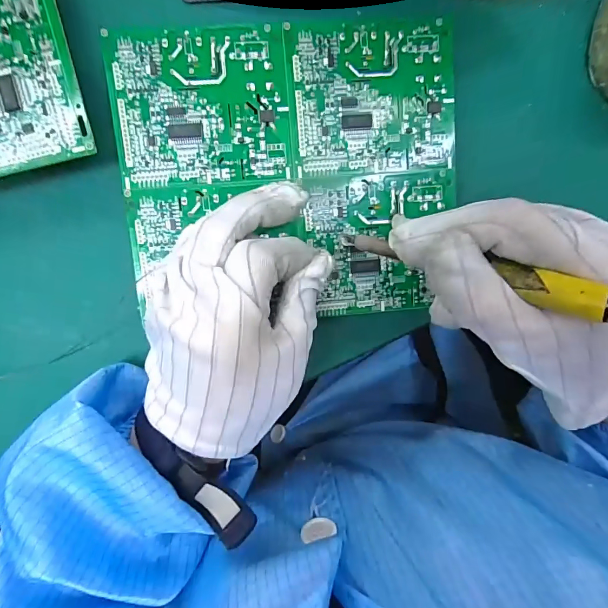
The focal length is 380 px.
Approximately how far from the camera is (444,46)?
0.728 feet

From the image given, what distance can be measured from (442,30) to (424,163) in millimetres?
74

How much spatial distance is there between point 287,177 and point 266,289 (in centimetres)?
8.4

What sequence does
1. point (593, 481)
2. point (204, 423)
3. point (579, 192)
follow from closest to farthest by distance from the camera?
point (204, 423) < point (593, 481) < point (579, 192)

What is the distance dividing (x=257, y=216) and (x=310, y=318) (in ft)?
0.194

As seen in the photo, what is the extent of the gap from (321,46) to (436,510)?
10.63 inches

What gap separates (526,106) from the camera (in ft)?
0.829

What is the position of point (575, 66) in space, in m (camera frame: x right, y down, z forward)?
(0.181, -0.158, 0.254)

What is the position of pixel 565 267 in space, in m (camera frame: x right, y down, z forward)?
(0.105, -0.015, 0.154)

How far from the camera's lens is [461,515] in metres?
0.209

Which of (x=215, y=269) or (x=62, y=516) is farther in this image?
(x=62, y=516)

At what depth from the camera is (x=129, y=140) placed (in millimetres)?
215

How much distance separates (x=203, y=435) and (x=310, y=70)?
20.7 cm

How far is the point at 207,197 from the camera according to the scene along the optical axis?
22.2 cm

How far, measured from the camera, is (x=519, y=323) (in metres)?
0.159

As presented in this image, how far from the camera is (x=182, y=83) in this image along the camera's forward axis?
213mm

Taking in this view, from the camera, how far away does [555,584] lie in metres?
0.168

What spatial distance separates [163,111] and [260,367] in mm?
153

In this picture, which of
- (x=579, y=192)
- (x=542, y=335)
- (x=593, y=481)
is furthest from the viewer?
(x=579, y=192)

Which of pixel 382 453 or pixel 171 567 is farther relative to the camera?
pixel 382 453

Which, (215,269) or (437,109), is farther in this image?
(437,109)

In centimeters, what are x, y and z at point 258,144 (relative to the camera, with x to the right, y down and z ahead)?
(-2.6, -9.2, 22.0)

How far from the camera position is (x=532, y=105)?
25.3 centimetres
